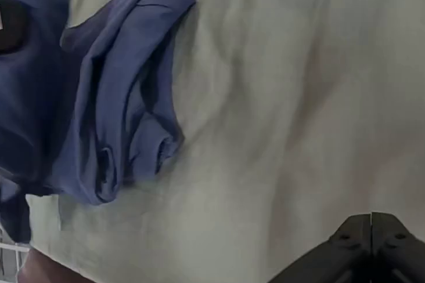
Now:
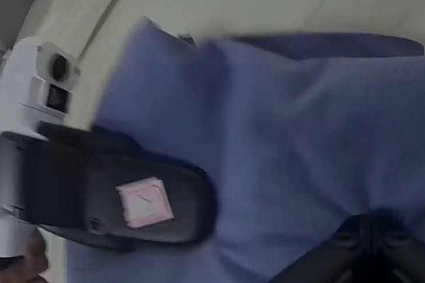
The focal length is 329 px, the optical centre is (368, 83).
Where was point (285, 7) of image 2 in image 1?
out of view
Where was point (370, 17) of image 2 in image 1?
out of view
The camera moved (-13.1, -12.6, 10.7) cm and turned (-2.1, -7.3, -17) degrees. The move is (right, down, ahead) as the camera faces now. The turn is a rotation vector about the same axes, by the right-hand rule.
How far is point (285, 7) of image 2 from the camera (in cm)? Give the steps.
In image 1: out of view, so can't triangulate
Depth ≈ 18.1 cm
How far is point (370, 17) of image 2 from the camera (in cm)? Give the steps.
In image 1: out of view, so can't triangulate
Depth ≈ 16.2 cm
